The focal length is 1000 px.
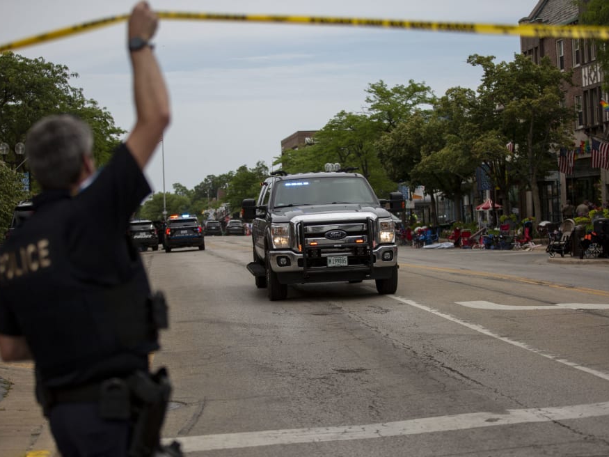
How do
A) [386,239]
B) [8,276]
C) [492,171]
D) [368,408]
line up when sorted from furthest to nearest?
[492,171], [386,239], [368,408], [8,276]

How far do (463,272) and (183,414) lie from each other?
16444mm

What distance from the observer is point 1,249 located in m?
3.42

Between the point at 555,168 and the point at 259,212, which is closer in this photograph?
the point at 259,212

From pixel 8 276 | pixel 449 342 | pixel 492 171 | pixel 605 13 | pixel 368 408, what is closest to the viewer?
pixel 8 276

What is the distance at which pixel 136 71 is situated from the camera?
350 centimetres

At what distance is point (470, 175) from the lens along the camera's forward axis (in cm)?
5773

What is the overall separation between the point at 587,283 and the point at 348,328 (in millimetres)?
8119

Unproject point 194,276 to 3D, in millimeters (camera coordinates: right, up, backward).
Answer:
(-2820, -1223, -25635)

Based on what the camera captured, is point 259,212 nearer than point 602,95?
Yes

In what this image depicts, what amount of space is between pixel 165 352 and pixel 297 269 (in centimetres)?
485

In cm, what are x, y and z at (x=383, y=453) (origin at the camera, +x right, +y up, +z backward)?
(52, -148, -660)

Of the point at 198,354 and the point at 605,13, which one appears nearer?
the point at 198,354

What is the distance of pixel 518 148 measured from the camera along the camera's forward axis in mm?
46446

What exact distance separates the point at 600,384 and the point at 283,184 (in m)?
10.2

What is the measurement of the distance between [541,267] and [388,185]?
164 feet

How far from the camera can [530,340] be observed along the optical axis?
11337 millimetres

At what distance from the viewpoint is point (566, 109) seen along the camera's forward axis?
44.6 meters

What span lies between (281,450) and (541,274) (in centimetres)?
1688

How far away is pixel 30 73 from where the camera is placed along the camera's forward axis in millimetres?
67100

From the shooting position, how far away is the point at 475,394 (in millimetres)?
8394

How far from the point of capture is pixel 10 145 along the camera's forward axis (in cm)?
6993

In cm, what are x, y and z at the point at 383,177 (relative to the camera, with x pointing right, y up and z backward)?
(600, 387, -7545)
